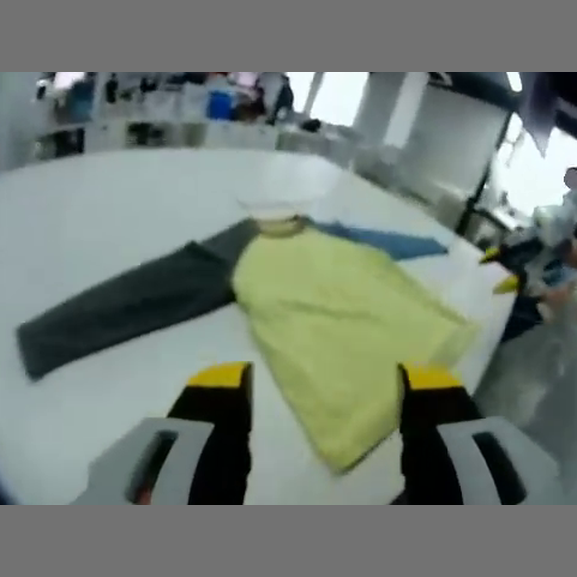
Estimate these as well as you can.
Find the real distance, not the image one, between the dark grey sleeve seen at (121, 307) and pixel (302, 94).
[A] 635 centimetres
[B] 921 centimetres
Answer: [A] 635 centimetres
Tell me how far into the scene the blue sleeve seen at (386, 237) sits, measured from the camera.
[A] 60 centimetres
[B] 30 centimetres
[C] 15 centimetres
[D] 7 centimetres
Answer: [A] 60 centimetres
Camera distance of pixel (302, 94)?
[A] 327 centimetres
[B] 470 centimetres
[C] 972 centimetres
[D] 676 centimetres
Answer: [B] 470 centimetres
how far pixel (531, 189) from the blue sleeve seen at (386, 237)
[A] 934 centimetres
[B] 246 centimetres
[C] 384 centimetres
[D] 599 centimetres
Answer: [C] 384 centimetres
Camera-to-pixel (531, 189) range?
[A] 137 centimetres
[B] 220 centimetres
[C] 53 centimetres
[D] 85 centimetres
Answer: [B] 220 centimetres
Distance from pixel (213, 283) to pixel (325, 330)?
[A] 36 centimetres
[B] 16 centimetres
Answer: [B] 16 centimetres
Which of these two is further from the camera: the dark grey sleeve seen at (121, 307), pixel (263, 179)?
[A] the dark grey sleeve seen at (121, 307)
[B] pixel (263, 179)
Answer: [B] pixel (263, 179)
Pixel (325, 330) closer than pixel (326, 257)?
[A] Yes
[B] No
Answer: [A] Yes
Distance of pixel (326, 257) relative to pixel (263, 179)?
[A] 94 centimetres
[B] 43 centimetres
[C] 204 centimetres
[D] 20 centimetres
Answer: [B] 43 centimetres
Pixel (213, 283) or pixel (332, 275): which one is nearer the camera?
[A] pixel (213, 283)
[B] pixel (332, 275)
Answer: [A] pixel (213, 283)
